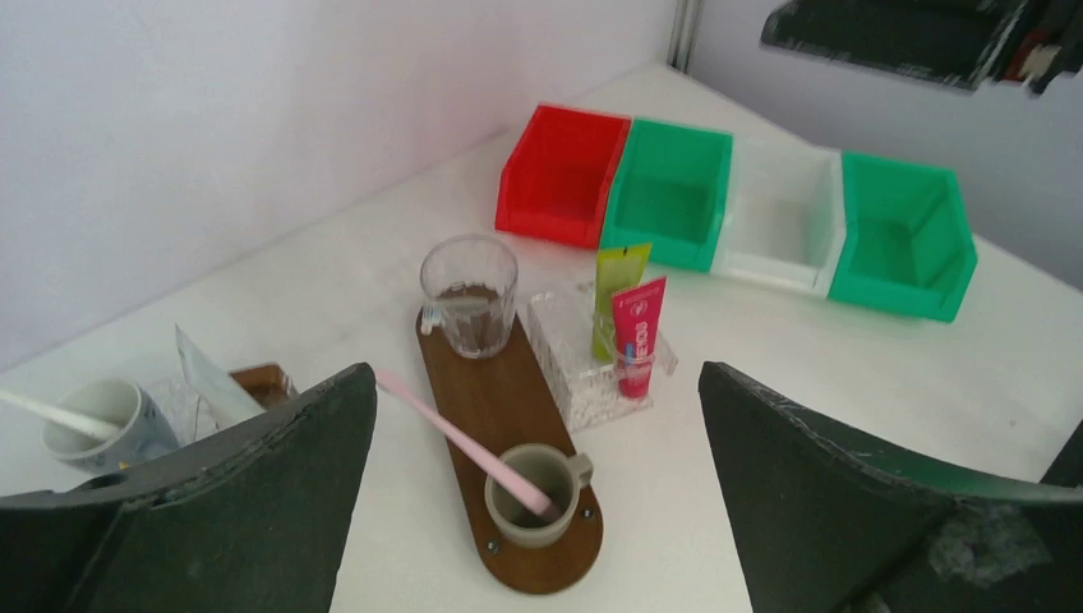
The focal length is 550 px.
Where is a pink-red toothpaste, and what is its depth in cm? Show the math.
Pixel: (637, 303)
Endpoints: (615, 332), (656, 339)
Size in pixels = √((656 - 615)² + (339 - 332)²) = 42 px
True size ≈ 3.5 cm
Depth = focal length · true size / size in pixels = 550 · 3.5 / 42 = 45.8 cm
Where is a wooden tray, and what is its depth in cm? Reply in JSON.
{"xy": [491, 392], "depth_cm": 50.0}
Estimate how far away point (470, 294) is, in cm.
51.9
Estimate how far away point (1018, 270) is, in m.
0.62
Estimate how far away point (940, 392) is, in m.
0.53
